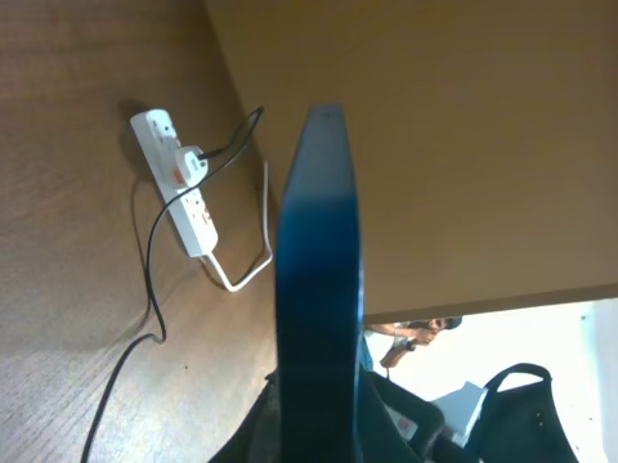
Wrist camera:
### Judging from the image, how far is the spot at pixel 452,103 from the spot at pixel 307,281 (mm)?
Approx. 855 mm

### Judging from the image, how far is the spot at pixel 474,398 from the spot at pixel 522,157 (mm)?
Approx. 760 mm

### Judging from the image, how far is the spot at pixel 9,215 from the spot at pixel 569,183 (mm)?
Approx. 914 mm

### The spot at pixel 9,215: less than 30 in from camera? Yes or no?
Yes

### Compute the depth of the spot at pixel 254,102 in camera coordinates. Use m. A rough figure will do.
Approx. 0.91 m

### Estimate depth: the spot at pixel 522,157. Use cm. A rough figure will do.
Approx. 83 cm

